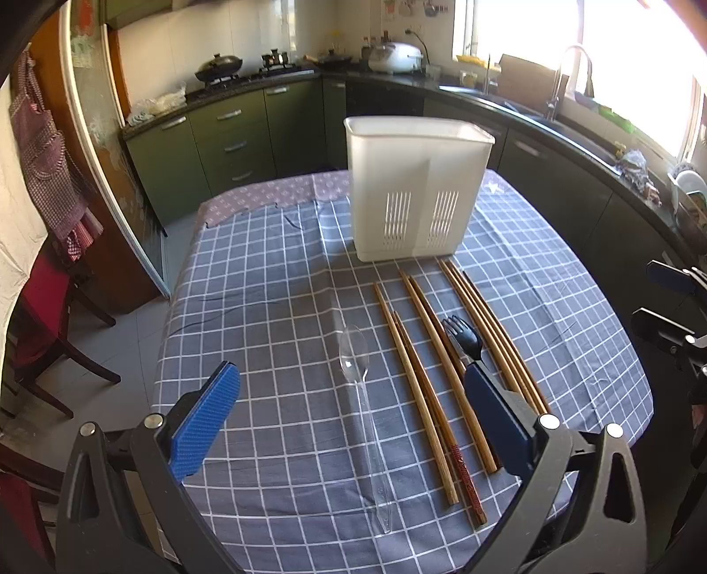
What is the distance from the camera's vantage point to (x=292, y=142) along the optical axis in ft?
5.31

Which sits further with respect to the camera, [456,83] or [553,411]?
[456,83]

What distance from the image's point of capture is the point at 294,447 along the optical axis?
194 millimetres

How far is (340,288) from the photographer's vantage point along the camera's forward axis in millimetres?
300

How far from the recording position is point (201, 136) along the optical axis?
1.23m

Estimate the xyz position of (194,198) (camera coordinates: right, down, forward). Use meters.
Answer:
(-1.019, -0.589, 1.490)

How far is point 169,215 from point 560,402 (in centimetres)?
197.4

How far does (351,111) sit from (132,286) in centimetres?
152.4

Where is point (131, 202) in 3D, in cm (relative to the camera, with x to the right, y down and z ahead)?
(-112.8, -44.9, 100.2)

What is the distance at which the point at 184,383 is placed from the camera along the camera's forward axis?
0.23 metres

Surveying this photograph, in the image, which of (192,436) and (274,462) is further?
(274,462)

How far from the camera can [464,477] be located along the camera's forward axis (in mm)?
166

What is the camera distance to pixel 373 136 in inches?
7.84

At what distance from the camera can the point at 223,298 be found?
293 millimetres

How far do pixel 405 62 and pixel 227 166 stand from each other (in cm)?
127.6

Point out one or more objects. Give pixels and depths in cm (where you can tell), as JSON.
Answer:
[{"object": "clear plastic spoon", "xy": [356, 358]}, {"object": "black plastic fork", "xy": [464, 338], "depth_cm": 24.6}, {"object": "desk", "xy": [265, 283], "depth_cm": 30.7}, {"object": "white utensil holder", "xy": [416, 190], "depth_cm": 24.8}]

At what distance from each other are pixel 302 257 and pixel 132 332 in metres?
1.31

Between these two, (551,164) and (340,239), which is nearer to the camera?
(340,239)
